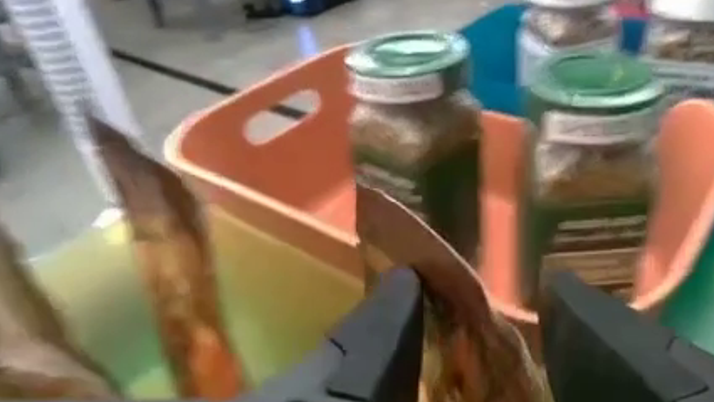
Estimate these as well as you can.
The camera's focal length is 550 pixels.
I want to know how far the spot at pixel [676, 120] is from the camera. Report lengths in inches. About 8.3 inches from the camera.
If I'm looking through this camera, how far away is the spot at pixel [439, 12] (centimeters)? The spot at pixel [439, 12] sits about 340.0 centimeters away.
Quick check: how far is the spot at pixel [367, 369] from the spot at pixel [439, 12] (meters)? My estimate is 3.585 meters.
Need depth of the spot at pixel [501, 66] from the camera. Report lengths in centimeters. Approximately 37.6 centimeters.
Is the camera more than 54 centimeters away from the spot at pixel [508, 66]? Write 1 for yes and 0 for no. 0
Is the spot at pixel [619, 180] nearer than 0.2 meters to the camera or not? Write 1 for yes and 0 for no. 1
